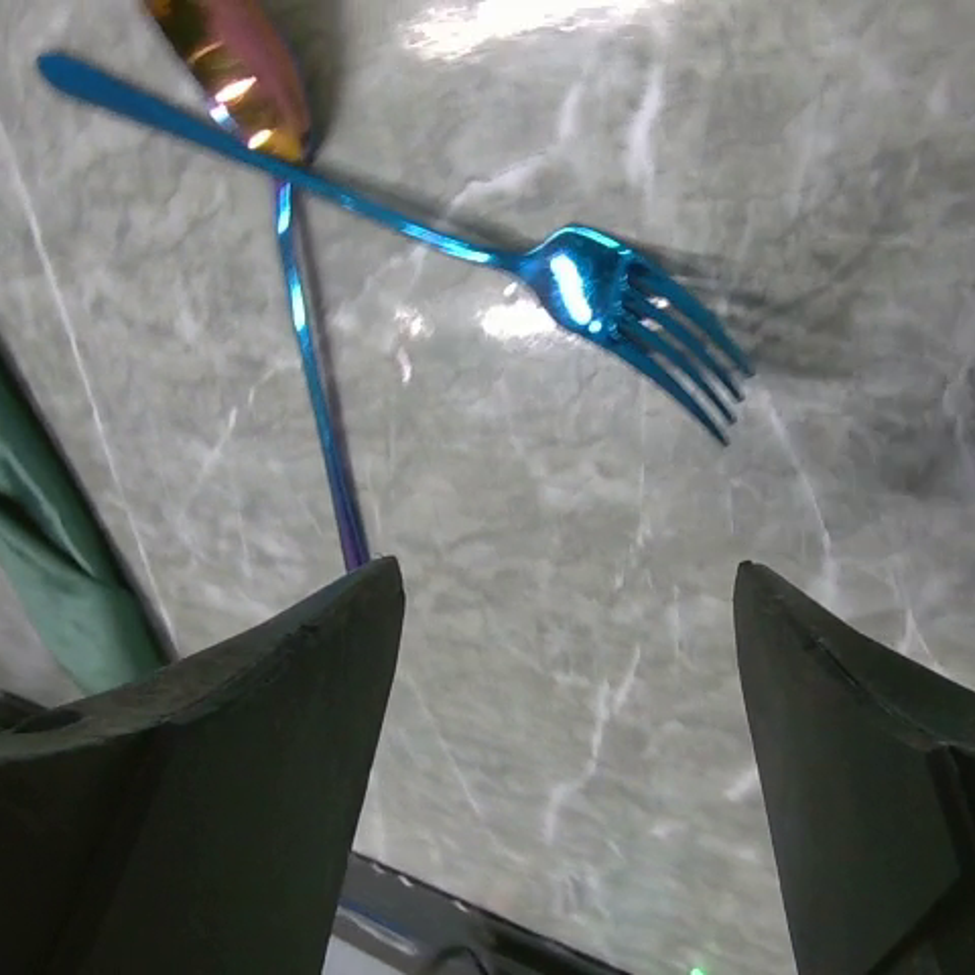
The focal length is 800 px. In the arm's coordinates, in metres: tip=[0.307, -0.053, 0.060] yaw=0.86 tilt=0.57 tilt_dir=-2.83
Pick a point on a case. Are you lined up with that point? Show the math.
Case: pixel (19, 506)
Spot straight below the gripper: (669, 464)
Offset right in the picture ≈ -0.309 m
Offset up in the picture ≈ -0.106 m
Picture right, in the arm's axes = (cos(yaw), sin(yaw)) = (cos(0.86), sin(0.86)) = (0.652, 0.758)
Picture up, in the arm's axes = (-sin(yaw), cos(yaw)) = (-0.758, 0.652)
Move = offset right × picture right + offset up × picture up = -0.309 × (0.652, 0.758) + (-0.106) × (-0.758, 0.652) = (-0.121, -0.303) m
Target = tip + move = (0.307, -0.053) + (-0.121, -0.303) = (0.186, -0.356) m
Distance to move = √((-0.121)² + (-0.303)²) = 0.326 m
Lined up (within 0.02 m)? 0.326 ≥ 0.02, so no
